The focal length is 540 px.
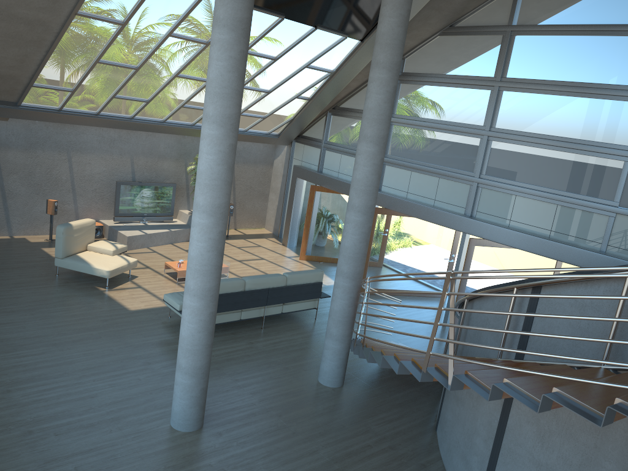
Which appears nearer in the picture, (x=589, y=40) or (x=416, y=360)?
(x=416, y=360)

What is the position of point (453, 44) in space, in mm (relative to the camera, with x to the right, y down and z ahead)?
(2731, -3739, 10646)

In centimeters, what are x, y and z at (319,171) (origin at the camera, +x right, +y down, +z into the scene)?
(14, -168, 1422)

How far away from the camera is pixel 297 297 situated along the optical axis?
9.72 meters

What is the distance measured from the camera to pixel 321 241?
556 inches

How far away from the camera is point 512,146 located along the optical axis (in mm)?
9779

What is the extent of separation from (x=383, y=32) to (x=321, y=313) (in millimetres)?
5616

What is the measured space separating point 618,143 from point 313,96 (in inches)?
261

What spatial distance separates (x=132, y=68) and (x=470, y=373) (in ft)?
28.4

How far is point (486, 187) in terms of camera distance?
10158 millimetres

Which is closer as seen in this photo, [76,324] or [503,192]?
[76,324]

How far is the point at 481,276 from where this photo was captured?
355cm

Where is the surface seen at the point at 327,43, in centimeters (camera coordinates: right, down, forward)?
(26, -369, 1043)

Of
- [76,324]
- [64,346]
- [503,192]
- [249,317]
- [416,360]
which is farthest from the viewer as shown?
[503,192]

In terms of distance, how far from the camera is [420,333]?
1030cm

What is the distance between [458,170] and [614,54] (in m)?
3.22

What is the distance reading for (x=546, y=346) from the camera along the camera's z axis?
4.68 m

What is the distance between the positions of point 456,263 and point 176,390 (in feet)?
20.9

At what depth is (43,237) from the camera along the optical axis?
41.4 ft

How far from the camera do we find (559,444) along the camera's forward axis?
4.47 metres

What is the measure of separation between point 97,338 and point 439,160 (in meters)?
7.11

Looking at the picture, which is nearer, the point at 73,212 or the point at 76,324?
the point at 76,324

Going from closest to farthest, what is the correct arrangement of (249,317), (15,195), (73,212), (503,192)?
(249,317), (503,192), (15,195), (73,212)
